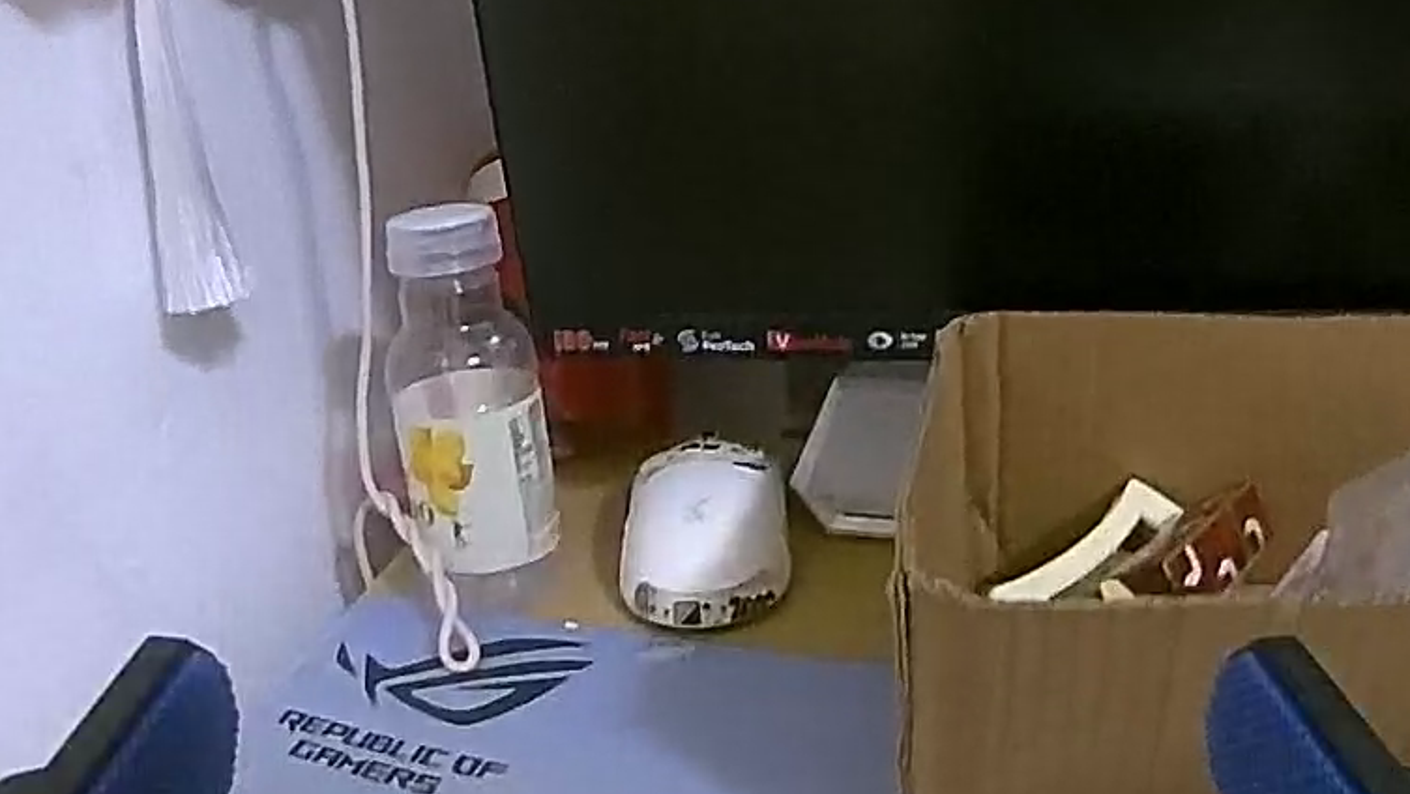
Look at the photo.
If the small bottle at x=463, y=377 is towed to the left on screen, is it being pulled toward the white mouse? No
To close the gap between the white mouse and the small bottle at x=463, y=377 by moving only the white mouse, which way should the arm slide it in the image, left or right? Left
